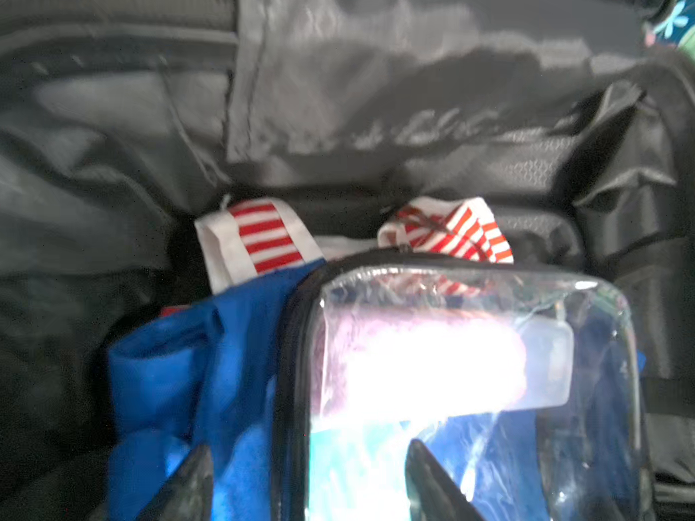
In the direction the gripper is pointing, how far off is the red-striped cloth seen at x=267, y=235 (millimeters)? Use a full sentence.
In the pointing direction, the distance still to close between the jaws and the red-striped cloth seen at x=267, y=235 is 88 millimeters.
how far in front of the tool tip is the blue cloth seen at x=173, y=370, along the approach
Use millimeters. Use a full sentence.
Depth-wise, along the approach, the blue cloth seen at x=173, y=370 lies in front of the fingers by 27 millimeters.
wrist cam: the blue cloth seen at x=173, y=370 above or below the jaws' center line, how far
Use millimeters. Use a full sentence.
In the eye-in-hand camera, the up/down gap between the gripper's aim and the blue cloth seen at x=173, y=370 is 7 millimeters up.
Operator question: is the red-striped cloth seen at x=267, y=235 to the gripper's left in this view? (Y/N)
Y
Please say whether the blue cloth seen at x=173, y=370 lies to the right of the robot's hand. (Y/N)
N
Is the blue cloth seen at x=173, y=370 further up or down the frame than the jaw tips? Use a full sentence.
In the frame, the blue cloth seen at x=173, y=370 appears further up.
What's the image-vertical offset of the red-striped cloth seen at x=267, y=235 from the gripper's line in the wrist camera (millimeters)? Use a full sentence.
Relative to where the jaws point in the wrist view, the red-striped cloth seen at x=267, y=235 is 29 millimeters up.
